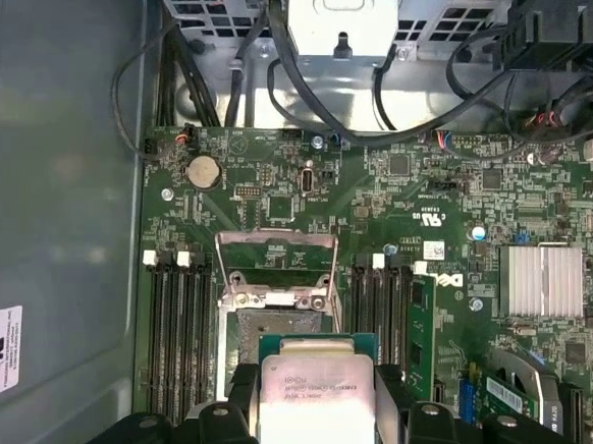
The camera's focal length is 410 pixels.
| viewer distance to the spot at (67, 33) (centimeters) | 17.0 |
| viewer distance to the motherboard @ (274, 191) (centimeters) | 25.5 |
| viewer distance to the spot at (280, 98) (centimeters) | 27.2 |
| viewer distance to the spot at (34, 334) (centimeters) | 15.9 |
